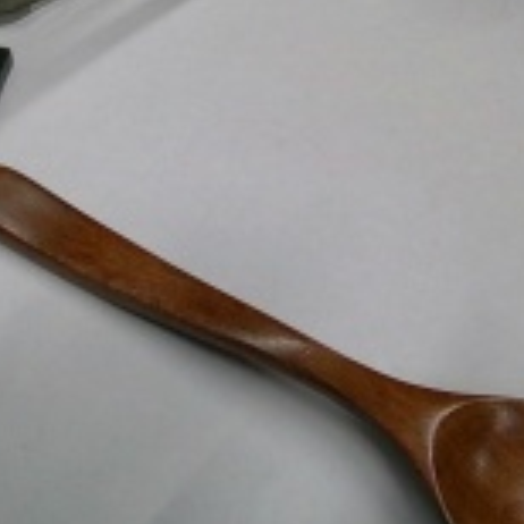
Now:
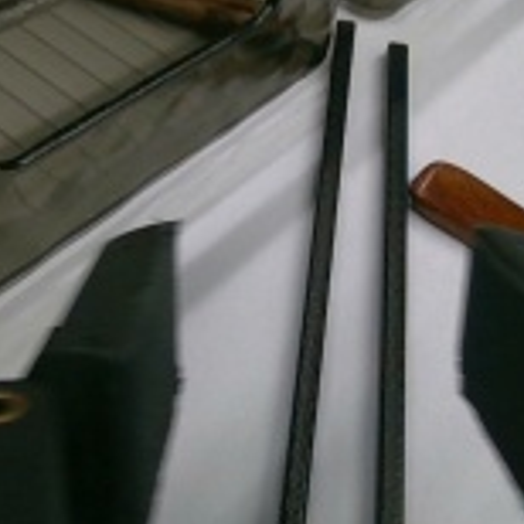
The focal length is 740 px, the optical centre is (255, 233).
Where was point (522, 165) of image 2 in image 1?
[106, 163]
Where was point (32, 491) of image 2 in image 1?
on the gripper
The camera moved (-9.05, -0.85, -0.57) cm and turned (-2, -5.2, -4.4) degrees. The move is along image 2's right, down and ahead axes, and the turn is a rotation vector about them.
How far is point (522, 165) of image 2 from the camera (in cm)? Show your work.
Match in image 1: (106, 163)
Lens distortion: small
Corrected for the turn = (106, 163) rotated by (2, 5.2, 4.4) degrees = (181, 129)
Shift in x = 181 - 522 = -341 px
Pixels from centre = 181 - 255 = -74 px
Depth = (focal length · move right - pixels from centre · move ahead) / shift = (740 · (-9.05) - (-74) · (-0.57)) / (-341) = (-6697 - 42.18) / (-341) = -6739.18 / (-341) = 19.8 cm
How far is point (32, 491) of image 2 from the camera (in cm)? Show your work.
Match in image 1: it moves with the camera, so can't triangulate
Depth by eye ≈ 5.8 cm
